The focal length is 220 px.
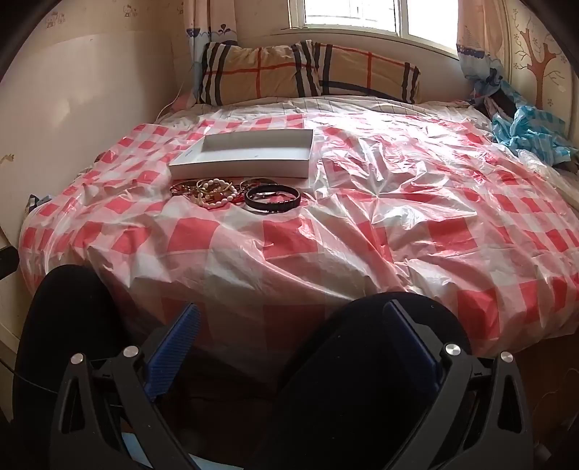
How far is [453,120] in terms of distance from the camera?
665 mm

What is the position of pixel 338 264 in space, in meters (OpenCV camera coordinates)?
(0.046, 0.021, 0.208)

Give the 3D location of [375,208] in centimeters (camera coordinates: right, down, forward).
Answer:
(11.3, -4.5, 28.0)

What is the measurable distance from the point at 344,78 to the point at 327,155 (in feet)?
2.69

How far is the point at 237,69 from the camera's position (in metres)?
0.85

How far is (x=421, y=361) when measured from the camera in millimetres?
65

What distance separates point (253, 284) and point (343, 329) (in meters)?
0.09

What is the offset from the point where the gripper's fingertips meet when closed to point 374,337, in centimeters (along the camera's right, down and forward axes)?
(5.8, 3.0, 0.9)

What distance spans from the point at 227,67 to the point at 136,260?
1.12m

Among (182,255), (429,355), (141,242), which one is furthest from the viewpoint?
(141,242)

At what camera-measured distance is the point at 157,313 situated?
207 mm

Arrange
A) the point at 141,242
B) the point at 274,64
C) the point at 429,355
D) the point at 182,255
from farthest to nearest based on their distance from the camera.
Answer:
the point at 274,64 → the point at 141,242 → the point at 182,255 → the point at 429,355

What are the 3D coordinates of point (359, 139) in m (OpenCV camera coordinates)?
(0.156, -0.232, 0.447)

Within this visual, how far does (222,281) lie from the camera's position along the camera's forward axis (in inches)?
7.87

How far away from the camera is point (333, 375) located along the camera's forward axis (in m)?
0.14

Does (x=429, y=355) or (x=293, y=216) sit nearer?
(x=429, y=355)

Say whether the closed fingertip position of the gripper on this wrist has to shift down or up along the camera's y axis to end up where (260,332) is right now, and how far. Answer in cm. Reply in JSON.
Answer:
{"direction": "down", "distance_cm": 5.1}

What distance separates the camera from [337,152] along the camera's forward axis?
16.97 inches

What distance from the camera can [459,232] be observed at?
0.22 meters

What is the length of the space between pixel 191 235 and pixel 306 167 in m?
0.23

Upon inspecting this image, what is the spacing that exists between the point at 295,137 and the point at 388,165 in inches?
9.43

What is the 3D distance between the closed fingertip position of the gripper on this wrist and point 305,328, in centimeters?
8.1

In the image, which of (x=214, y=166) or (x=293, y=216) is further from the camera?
(x=214, y=166)

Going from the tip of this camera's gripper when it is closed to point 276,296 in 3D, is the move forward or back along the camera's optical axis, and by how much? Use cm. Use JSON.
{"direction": "forward", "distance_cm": 6.6}

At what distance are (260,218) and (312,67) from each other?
107.6 cm

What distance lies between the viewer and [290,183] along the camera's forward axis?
1.212 feet

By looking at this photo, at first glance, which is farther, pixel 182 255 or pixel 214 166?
pixel 214 166
